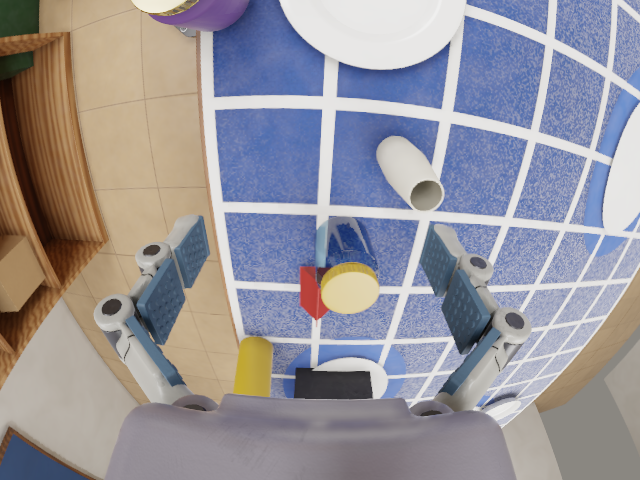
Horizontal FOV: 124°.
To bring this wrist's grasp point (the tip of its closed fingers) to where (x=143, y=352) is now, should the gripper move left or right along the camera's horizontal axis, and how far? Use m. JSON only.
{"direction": "left", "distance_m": 0.047}

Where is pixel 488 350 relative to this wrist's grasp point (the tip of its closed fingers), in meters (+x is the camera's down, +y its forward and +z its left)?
(0.034, -0.066, -0.052)

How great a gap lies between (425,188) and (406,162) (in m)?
0.044

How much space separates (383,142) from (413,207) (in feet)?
0.417

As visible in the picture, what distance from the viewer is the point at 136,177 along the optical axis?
1153 mm

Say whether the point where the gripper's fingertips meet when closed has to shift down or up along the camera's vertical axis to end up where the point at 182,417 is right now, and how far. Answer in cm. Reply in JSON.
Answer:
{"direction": "down", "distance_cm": 3.3}

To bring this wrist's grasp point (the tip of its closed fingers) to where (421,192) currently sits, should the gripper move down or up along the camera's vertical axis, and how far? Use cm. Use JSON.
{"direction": "up", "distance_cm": 5.1}

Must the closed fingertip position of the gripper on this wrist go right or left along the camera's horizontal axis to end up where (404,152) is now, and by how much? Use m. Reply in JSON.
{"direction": "right", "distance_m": 0.091}

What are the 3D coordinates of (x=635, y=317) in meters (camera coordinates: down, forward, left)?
(0.892, 1.921, -3.630)

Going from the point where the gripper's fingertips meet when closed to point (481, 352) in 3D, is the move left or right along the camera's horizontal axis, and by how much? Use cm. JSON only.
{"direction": "right", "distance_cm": 4.9}

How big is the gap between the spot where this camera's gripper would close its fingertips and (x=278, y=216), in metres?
0.287

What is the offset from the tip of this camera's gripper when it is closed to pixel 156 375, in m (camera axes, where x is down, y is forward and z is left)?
(0.036, -0.077, 0.040)

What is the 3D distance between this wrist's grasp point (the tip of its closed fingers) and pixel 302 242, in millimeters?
304

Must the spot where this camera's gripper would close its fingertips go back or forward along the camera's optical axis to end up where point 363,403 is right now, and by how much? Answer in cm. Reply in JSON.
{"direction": "back", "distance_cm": 8.8}

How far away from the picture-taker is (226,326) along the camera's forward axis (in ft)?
5.526

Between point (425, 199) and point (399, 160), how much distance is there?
0.158 feet

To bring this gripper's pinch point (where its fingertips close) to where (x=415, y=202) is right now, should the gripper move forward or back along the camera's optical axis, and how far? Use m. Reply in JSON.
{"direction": "forward", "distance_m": 0.149}

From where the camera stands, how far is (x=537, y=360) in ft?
2.237

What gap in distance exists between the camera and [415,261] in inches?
18.16

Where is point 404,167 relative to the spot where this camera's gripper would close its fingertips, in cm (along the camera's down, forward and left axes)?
(-7.0, 13.7, -8.5)
